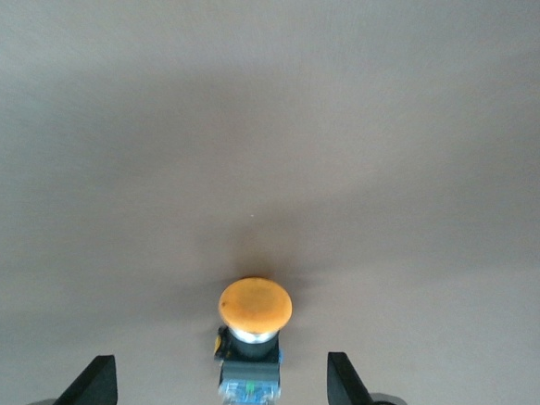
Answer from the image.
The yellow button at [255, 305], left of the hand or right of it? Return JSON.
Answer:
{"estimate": "right"}
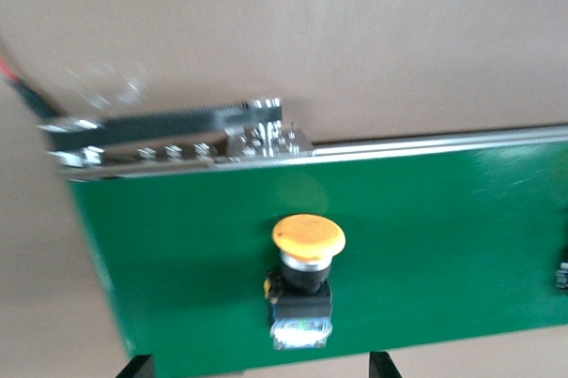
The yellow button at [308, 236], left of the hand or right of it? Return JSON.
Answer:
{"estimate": "right"}
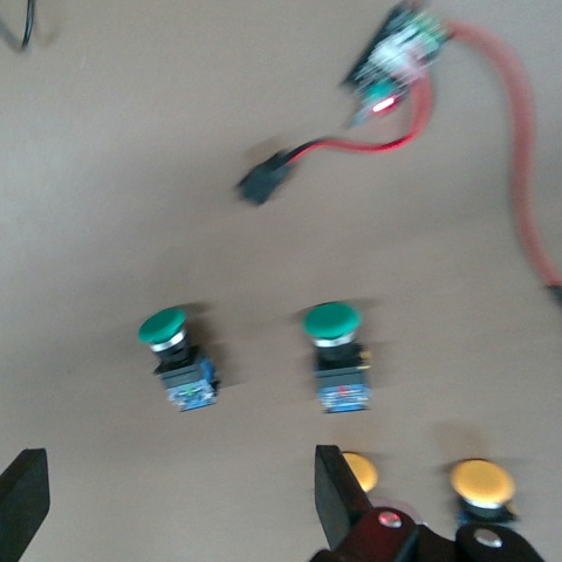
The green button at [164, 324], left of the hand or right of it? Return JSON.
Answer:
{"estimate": "left"}
